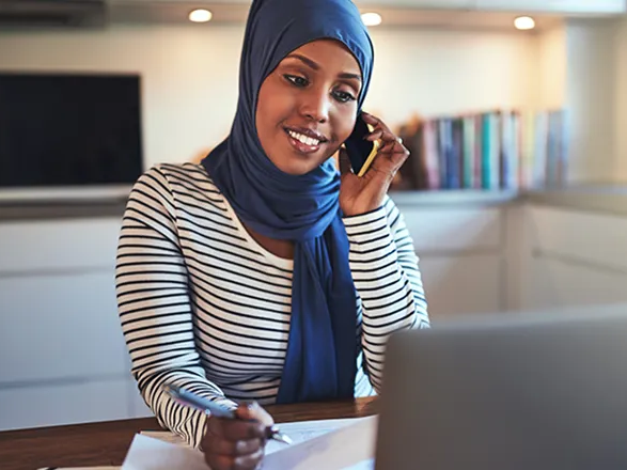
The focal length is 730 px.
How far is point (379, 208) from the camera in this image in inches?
41.5

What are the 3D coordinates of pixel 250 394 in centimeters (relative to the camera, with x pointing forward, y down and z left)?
(107, 24, 9)

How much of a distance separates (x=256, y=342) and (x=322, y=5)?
1.58 ft

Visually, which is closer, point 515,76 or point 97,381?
point 97,381

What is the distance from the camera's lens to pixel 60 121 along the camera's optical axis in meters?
2.64

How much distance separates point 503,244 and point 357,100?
1809 millimetres

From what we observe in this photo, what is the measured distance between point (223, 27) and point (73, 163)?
77cm

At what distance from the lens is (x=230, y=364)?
105 centimetres

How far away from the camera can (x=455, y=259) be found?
2667mm

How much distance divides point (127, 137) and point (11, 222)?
0.61 meters

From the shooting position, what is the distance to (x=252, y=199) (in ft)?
3.57

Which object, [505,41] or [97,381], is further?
[505,41]

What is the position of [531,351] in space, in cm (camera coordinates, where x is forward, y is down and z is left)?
(41, 7, -12)

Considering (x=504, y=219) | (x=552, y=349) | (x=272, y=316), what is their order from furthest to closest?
(x=504, y=219), (x=272, y=316), (x=552, y=349)

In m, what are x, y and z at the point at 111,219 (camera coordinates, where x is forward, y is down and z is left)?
(2.30, -0.05, 0.64)

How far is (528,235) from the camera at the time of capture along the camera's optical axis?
2.71m

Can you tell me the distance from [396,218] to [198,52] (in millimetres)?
1826

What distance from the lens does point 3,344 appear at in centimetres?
226

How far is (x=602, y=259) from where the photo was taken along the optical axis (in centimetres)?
231

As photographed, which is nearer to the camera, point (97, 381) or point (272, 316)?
point (272, 316)

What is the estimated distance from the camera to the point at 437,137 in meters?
2.78

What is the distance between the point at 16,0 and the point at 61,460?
1.95 m

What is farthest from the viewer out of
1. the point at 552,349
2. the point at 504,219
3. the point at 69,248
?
the point at 504,219
